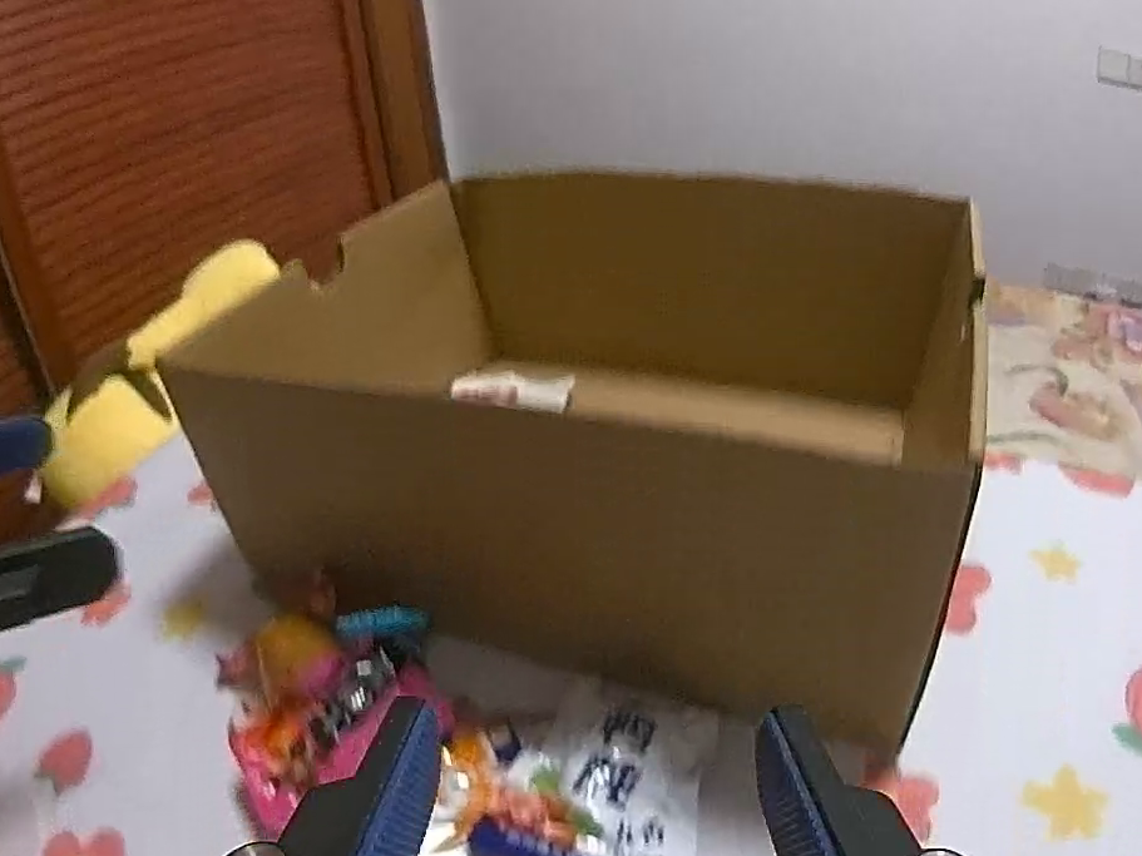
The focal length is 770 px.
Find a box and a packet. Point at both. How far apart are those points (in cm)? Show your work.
Box: pixel (738, 515), depth ≈ 20.1 cm
Packet: pixel (599, 810), depth ≈ 22.1 cm
Offset in the image plane ≈ 9.6 cm
Depth offset = 22.1 - 20.1 = 2.0 cm
Distance = √(offset in the image plane² + depth offset²) = √(9.6² + 2.0²) = 9.8 cm
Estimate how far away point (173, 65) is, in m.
0.80
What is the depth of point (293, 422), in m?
0.26
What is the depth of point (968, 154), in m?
1.65
